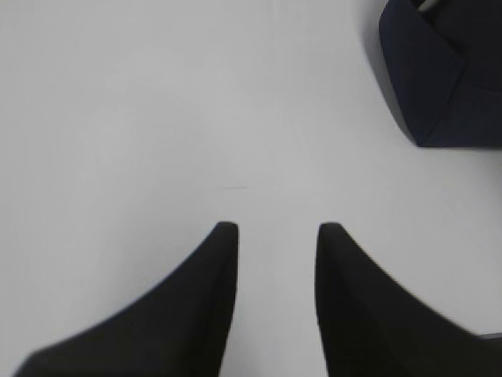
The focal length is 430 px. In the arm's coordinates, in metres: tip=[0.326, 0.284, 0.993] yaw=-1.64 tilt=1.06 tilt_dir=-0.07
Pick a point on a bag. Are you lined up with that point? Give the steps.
Bag: at (468, 26)
Going straight down, the gripper lands: below the image
Offset right in the image ≈ 0.165 m
Offset up in the image ≈ 0.278 m
Image right, in the arm's axes = (cos(yaw), sin(yaw)) = (cos(-1.64), sin(-1.64)) = (-0.069, -0.998)
Image up, in the arm's axes = (-sin(yaw), cos(yaw)) = (0.998, -0.069)
Move = offset right * image right + offset up * image up = 0.165 * (-0.069, -0.998) + 0.278 * (0.998, -0.069) = (0.266, -0.184) m
New position = tip + move = (0.326, 0.284) + (0.266, -0.184) = (0.592, 0.100) m
Distance to move = sqrt(0.266^2 + (-0.184)^2) = 0.323 m
Lined up (within 0.02 m)? 0.323 >= 0.02, so no
